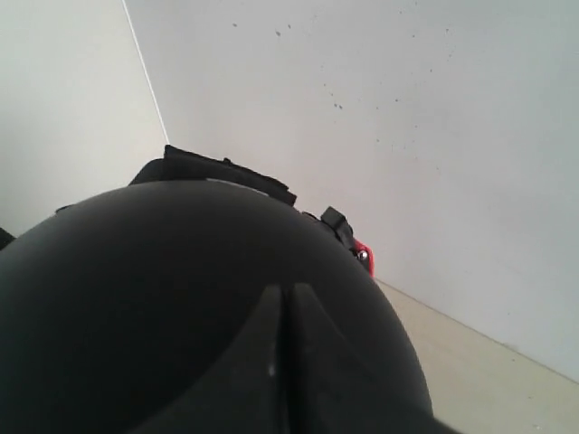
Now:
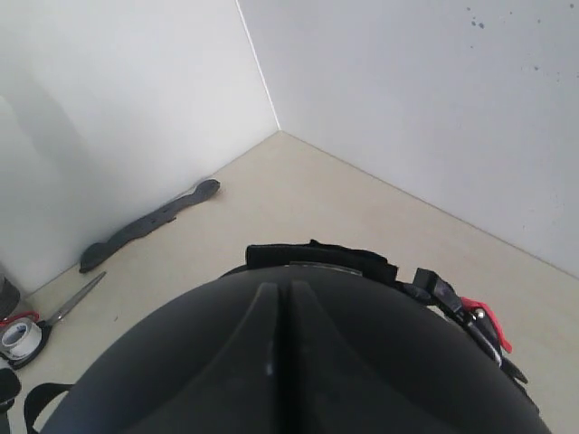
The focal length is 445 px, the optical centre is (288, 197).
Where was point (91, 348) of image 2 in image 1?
out of view
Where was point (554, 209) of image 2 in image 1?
[402, 265]
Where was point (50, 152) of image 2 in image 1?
out of view
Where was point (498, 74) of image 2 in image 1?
[359, 164]
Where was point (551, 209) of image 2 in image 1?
[400, 265]
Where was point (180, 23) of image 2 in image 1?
[100, 99]
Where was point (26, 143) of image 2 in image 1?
out of view
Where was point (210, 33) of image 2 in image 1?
[127, 109]
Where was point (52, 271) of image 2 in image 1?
out of view
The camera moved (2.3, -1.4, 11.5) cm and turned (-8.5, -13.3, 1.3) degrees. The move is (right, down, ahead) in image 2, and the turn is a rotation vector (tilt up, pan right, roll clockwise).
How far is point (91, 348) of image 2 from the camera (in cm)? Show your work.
Match in image 1: out of view, so can't triangulate
Depth by eye: about 65.9 cm
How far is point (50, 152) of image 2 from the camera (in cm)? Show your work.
Match in image 1: out of view, so can't triangulate
Depth by eye: about 71.6 cm
